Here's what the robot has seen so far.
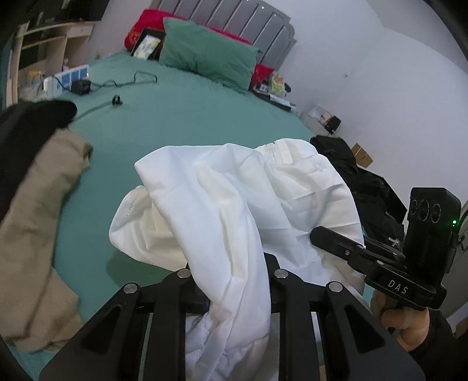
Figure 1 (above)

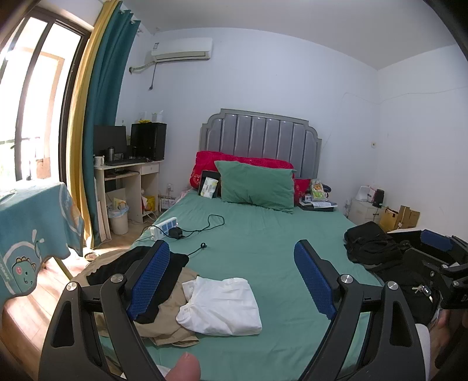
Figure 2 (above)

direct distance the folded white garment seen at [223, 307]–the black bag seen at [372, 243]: 33 inches
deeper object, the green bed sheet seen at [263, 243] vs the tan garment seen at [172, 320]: the green bed sheet
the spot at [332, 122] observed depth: 76 inches
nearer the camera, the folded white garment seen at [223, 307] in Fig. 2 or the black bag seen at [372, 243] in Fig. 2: the folded white garment
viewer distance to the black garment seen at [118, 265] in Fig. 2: 18 inches
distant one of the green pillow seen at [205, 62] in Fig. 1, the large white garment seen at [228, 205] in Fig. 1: the green pillow
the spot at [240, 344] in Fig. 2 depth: 13 inches
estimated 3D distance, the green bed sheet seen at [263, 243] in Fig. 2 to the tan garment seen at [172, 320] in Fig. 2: 25 inches
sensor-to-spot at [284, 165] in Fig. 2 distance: 68 inches
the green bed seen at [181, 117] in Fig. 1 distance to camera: 18 inches
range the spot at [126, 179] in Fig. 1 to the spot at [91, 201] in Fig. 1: 3 inches
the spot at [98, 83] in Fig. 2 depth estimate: 42 inches
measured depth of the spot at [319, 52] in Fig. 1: 57 inches
